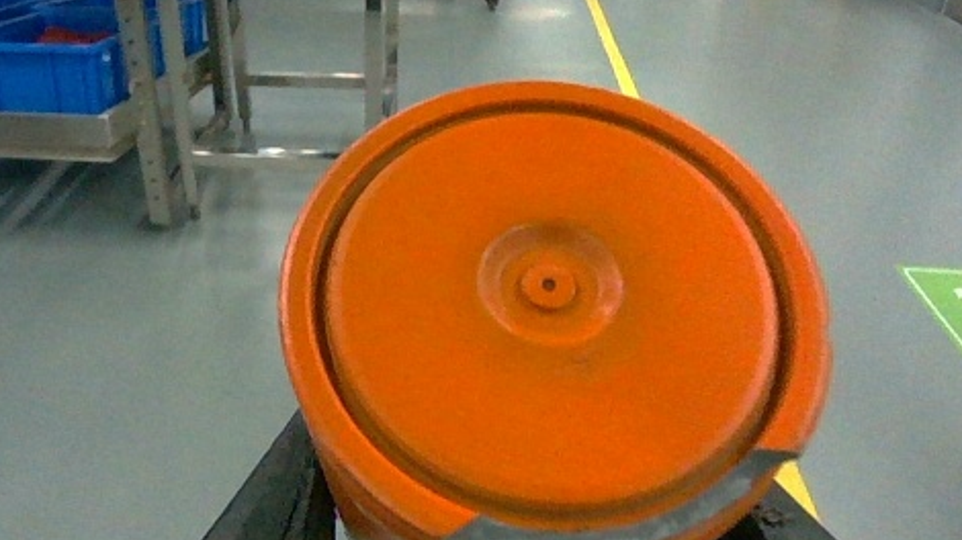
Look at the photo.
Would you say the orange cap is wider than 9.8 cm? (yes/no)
no
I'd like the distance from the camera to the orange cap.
Roughly 6.6 cm.
